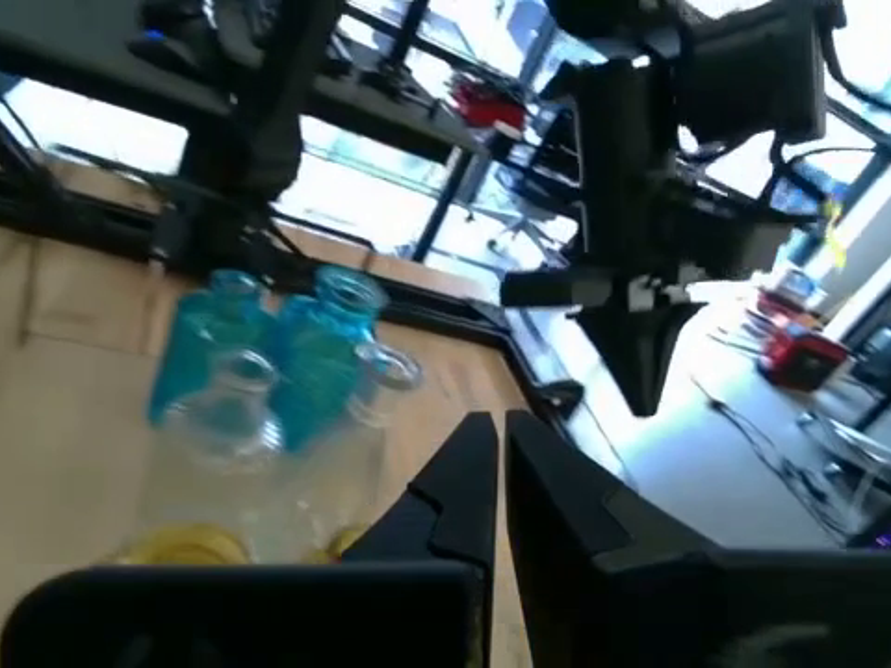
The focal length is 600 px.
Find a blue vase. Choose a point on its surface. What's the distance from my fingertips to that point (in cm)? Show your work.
Where the fingertips would meet: at (500, 437), depth: about 10.9 cm
Blue vase: at (325, 321), depth: about 37.6 cm
Ahead = object depth - fingertip depth = 37.6 - 10.9 = 26.7 cm
Right of the fingertips: about -8.3 cm
Down from the fingertips: about -2.7 cm
Straight-line distance = sqrt(ahead^2 + right^2 + down^2) = sqrt(26.7^2 + (-8.3)^2 + (-2.7)^2) = 28.1 cm
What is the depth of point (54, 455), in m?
0.338
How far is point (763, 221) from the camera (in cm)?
31.1
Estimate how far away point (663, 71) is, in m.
0.336
